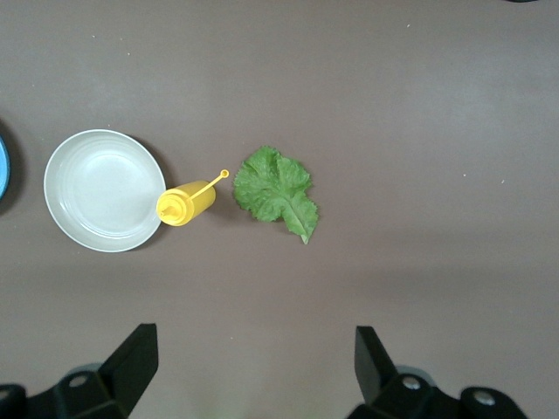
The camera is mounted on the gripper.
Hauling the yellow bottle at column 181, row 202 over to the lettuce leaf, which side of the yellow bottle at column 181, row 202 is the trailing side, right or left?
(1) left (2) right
1
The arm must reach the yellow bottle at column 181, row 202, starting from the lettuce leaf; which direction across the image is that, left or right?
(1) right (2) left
2
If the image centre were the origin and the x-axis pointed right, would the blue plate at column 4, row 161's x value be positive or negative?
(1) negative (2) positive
1
